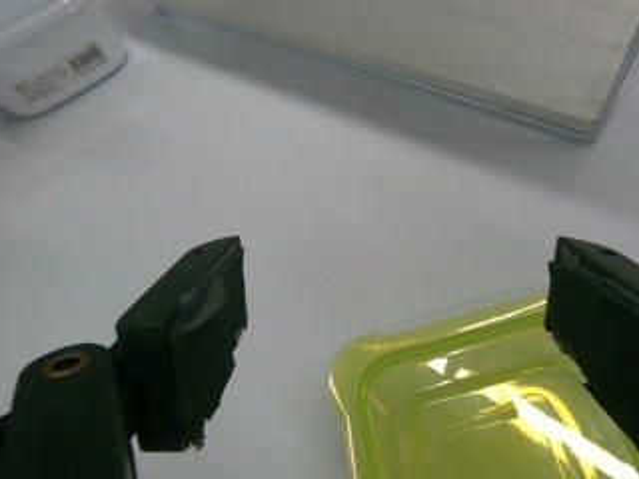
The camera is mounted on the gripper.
Is the distance from the camera to the spot at x=508, y=276 smaller than the distance from the camera to the spot at x=638, y=306? Write 1 for yes and 0 for no. 0
How far is the spot at x=134, y=352 from where the picture was taken? Roughly is fine. Don't use digits. seven centimetres
Along the viewing direction, how far away is the spot at x=258, y=248? Roughly is fine. Don't use digits. twenty-five centimetres
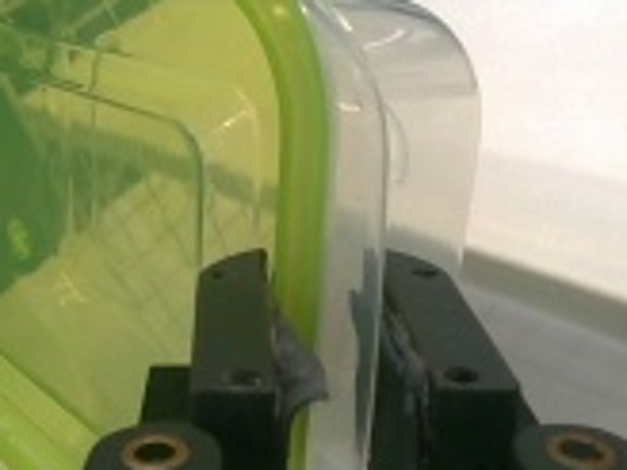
Is the distance from the camera to the spot at x=185, y=227 smaller than the distance from the camera to the spot at x=1, y=349? Write 1 for yes and 0 for no. 1
How far is the spot at x=82, y=116 from where the picture was taken? Roughly is fine. Don't use digits. seventeen centimetres
Along the viewing direction, how far away is the spot at x=277, y=21? Roughly is fine. Don't use digits. nine centimetres
